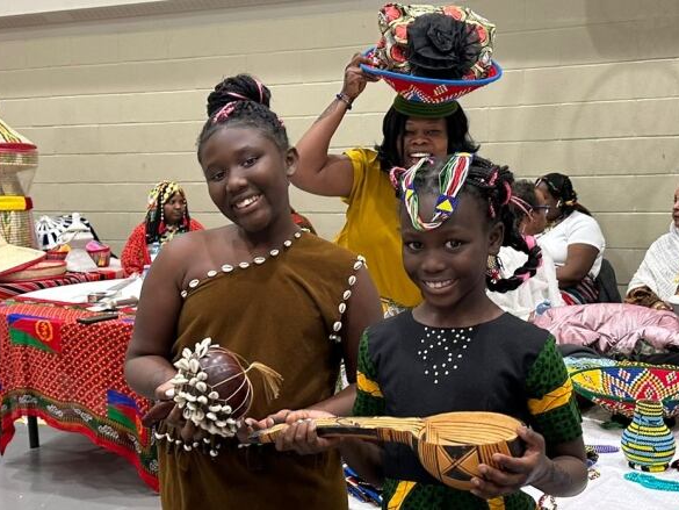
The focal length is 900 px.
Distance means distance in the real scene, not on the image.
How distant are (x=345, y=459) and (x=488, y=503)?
226 millimetres

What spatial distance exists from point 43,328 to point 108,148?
11.0 ft

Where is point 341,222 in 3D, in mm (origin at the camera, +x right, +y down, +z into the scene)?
(16, -215, 5979)

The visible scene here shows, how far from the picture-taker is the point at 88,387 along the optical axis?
338 cm

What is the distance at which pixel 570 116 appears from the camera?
5349mm

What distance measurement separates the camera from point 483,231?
1.27m

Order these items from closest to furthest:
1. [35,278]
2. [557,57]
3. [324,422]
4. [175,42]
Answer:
[324,422] < [35,278] < [557,57] < [175,42]

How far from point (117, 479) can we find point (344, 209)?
2.73 m

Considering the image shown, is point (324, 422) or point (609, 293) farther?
point (609, 293)

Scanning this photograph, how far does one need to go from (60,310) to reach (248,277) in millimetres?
2323

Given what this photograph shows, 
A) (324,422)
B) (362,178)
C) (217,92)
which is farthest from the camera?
(362,178)

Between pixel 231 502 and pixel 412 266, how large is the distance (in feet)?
1.57

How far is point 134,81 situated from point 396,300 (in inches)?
179

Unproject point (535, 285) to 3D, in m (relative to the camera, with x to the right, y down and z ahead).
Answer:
(0.97, 0.15, 4.43)

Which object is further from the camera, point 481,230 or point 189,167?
point 189,167

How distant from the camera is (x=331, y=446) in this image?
4.03 feet

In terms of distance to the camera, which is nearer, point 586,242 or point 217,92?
point 217,92

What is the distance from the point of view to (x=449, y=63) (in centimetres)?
236

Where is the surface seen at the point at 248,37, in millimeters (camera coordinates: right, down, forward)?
(-608, -1459, 6098)

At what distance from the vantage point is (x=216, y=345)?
1340 mm

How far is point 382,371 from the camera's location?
50.2 inches

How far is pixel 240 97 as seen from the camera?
153cm

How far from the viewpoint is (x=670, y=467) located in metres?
2.80
